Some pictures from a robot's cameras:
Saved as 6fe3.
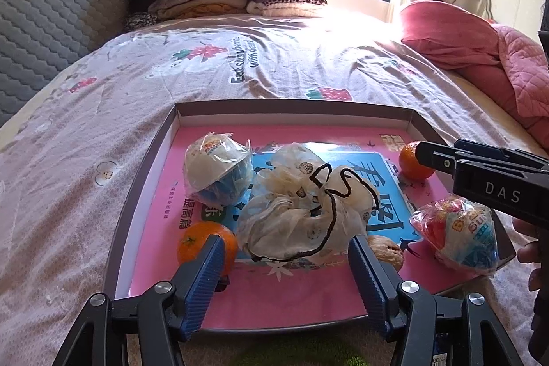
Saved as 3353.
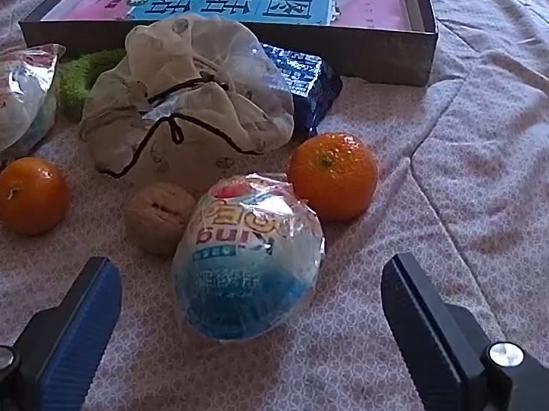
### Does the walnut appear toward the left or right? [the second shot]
left

